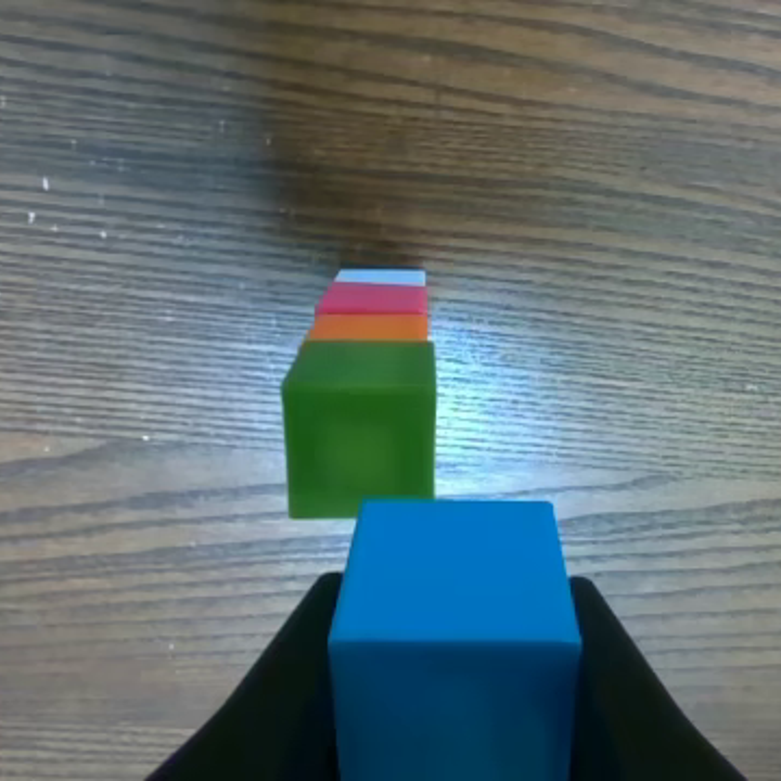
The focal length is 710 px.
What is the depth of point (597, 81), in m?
0.198
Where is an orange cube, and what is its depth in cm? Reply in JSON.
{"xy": [335, 326], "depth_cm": 15.0}
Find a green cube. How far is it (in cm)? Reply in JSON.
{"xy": [359, 382], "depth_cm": 12.1}
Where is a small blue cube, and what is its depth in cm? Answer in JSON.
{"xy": [456, 643], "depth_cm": 7.6}
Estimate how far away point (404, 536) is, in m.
0.091
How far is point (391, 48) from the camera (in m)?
0.193
